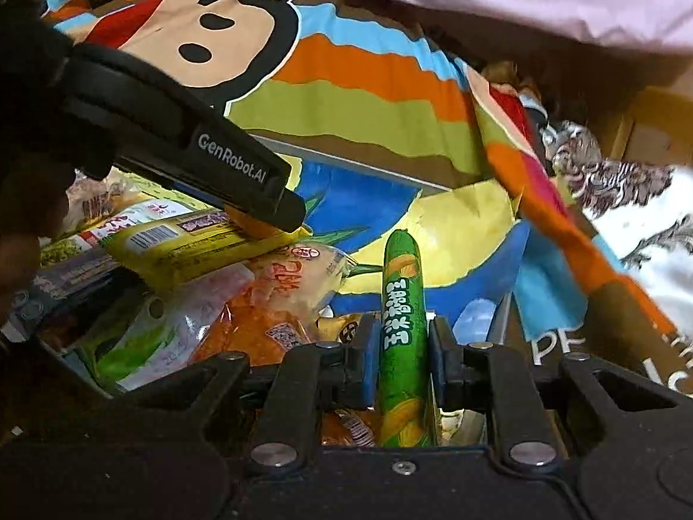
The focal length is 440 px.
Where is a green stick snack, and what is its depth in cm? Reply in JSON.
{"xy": [404, 358], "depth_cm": 11.7}
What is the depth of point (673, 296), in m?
0.25
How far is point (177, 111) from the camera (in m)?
0.10
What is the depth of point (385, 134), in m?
0.40
